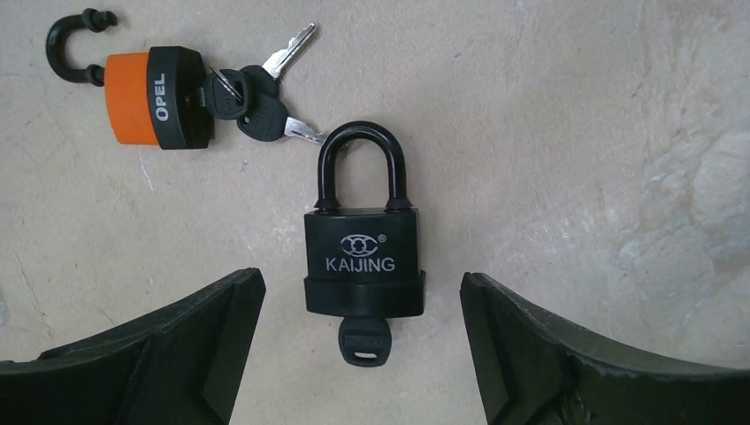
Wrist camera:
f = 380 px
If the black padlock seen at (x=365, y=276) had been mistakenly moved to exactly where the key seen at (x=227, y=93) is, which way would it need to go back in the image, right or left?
right

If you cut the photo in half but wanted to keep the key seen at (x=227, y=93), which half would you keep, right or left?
left

